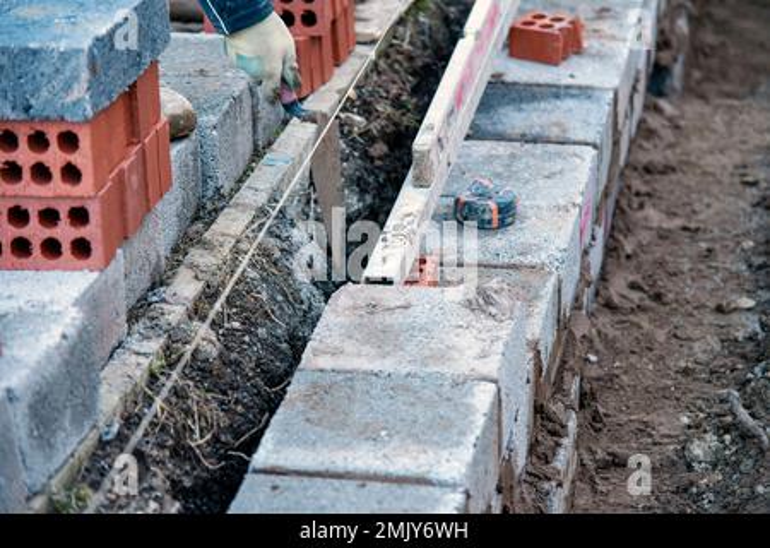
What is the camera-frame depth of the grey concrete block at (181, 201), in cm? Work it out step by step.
Edge pixels: (196, 131), (166, 257)
Physical span parallel to the image plane ≈ 41.0 cm
Apparent span = √((196 - 166)² + (257 - 131)²) = 130 px
Focal length ≈ 1600 px
Depth = focal length × physical span / apparent span = 1600 × 41.0 / 130 = 504.6 cm
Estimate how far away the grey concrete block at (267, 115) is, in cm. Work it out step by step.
Edge pixels: (254, 81), (260, 149)
Physical span parallel to the image plane ≈ 24.6 cm
Apparent span = √((260 - 254)² + (149 - 81)²) = 68 px
Depth = focal length × physical span / apparent span = 1600 × 24.6 / 68 = 578.8 cm
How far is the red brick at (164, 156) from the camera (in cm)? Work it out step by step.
Edge pixels: (162, 118), (166, 192)
Physical span parallel to the image plane ≈ 21.8 cm
Apparent span = √((166 - 162)² + (192 - 118)²) = 74 px
Depth = focal length × physical span / apparent span = 1600 × 21.8 / 74 = 471.4 cm
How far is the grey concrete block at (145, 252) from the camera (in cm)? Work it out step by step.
Edge pixels: (156, 208), (127, 308)
Physical span parallel to the image plane ≈ 30.3 cm
Apparent span = √((156 - 127)² + (308 - 208)²) = 104 px
Depth = focal length × physical span / apparent span = 1600 × 30.3 / 104 = 466.2 cm
